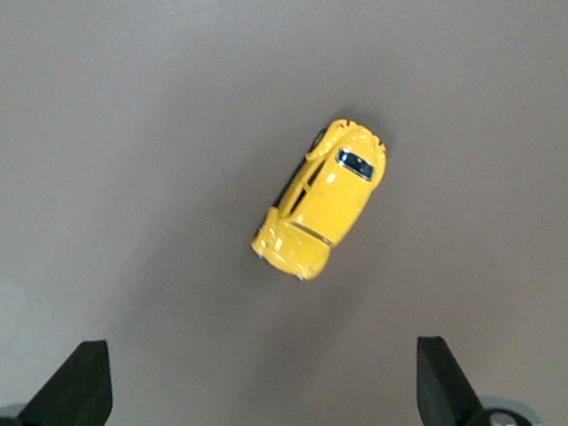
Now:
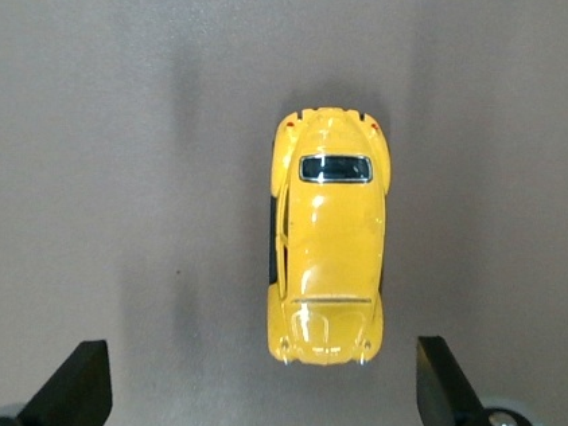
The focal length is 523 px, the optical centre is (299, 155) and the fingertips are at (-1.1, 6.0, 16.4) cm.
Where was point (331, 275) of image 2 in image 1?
[320, 219]
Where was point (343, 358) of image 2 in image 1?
[294, 269]
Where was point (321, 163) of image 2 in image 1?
[344, 155]
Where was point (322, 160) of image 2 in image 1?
[346, 154]
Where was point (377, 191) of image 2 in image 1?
[370, 188]
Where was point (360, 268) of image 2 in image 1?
[338, 223]
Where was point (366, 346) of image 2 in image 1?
[310, 269]
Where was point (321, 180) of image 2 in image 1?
[341, 165]
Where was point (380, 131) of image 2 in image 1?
[385, 156]
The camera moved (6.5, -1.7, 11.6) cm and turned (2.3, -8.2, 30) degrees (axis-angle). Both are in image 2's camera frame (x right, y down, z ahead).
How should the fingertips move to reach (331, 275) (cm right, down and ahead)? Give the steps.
Match in image 1: (320, 219)
Lens distortion: small
Corrected for the turn = (320, 219) rotated by (-2.3, 8.2, -30) degrees = (428, 202)
Disparity in x = 428 - 331 = 97 px
Pixels from centre = 428 - 299 = 129 px
Depth = (focal length × move right - pixels from centre × move ahead) / disparity = (523 × 6.5 - 129 × 11.6) / 97 = (3399.5 - 1496.4) / 97 = 1903.1 / 97 = 19.6 cm
Right of the camera = (x - centre x) × depth / focal length = (331 - 299) × 19.6 / 523 = 1.2 cm
Down from the camera = (y - centre y) × depth / focal length = (275 - 155) × 19.6 / 523 = 4.5 cm
From the fingertips = (right, down, depth) - fingertips = (1.2, 4.5, 19.6) - (-1.1, 6.0, 16.4) = (2.3, -1.5, 3.2) cm
Between the fingers? no
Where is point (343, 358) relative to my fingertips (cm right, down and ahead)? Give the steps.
Match in image 1: (294, 269)
Lens distortion: small
Corrected for the turn = (294, 269) rotated by (-2.3, 8.2, -30) degrees = (431, 260)
Disparity in y = 260 - 358 = -98 px
Pixels from centre = 260 - 155 = 105 px
Depth = (focal length × move down - pixels from centre × move ahead) / disparity = (523 × (-1.7) - 105 × 11.6) / (-98) = (-889.1 - 1218) / (-98) = -2107.1 / (-98) = 21.5 cm
Right of the camera = (x - centre x) × depth / focal length = (343 - 299) × 21.5 / 523 = 1.8 cm
Down from the camera = (y - centre y) × depth / focal length = (358 - 155) × 21.5 / 523 = 8.3 cm
From the fingertips = (right, down, depth) - fingertips = (1.8, 8.3, 21.5) - (-1.1, 6.0, 16.4) = (2.9, 2.3, 5.1) cm
Between the fingers? no
